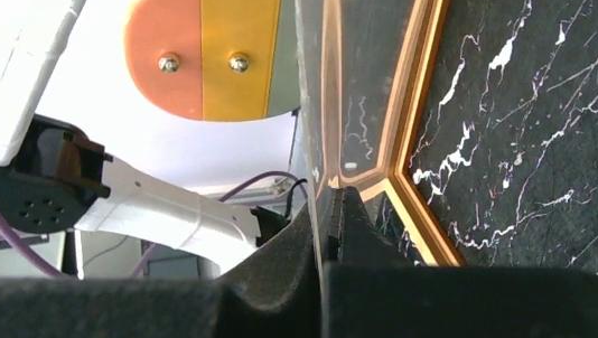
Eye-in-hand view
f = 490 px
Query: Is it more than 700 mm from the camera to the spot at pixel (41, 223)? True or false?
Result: false
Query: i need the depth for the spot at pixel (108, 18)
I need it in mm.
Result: about 678 mm
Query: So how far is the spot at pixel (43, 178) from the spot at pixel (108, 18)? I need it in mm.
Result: about 319 mm
